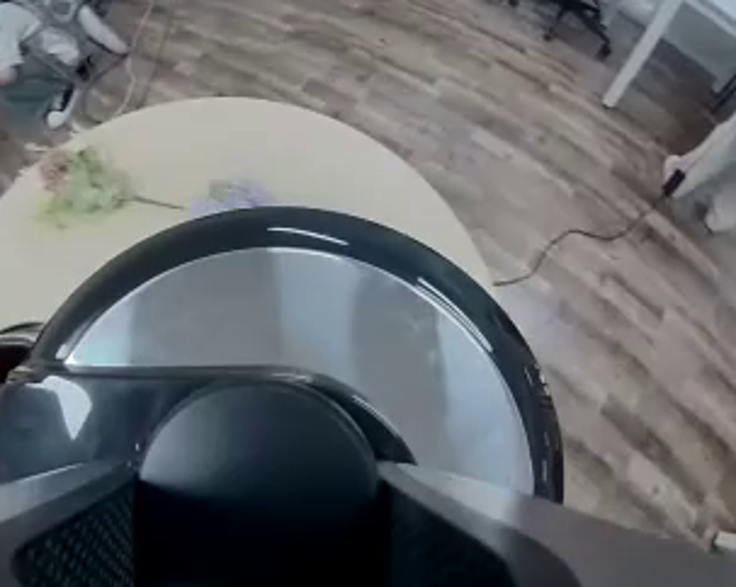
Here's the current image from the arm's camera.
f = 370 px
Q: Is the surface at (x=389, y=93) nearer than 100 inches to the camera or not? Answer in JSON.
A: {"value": true}
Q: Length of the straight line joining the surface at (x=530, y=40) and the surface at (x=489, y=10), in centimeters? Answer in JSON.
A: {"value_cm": 31.8}
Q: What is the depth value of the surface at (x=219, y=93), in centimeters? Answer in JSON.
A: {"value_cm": 151.9}
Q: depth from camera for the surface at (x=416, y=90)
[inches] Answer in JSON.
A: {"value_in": 64.1}
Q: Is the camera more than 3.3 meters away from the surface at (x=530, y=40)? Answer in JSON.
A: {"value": false}
